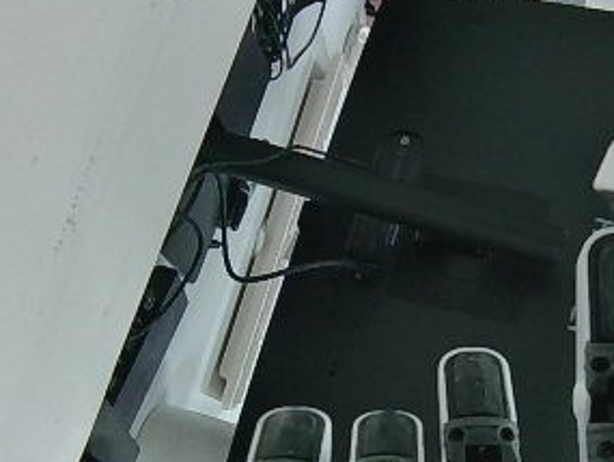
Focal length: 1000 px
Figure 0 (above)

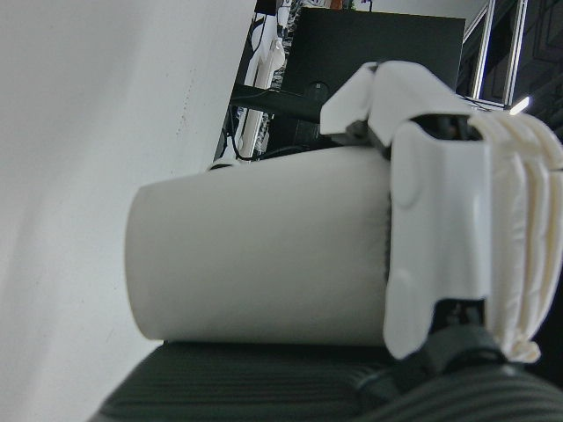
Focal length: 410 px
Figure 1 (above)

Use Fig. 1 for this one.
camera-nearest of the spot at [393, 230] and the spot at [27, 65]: The spot at [393, 230]
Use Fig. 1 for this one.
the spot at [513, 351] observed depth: 3.6 in
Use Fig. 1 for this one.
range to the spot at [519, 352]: 3.6 in
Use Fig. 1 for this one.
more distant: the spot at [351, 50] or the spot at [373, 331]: The spot at [351, 50]
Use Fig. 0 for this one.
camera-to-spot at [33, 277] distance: 20.5 in
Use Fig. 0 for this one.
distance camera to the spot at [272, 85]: 42.1 in
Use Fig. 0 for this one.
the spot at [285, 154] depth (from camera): 32.4 in
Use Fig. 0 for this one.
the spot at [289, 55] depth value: 41.9 in
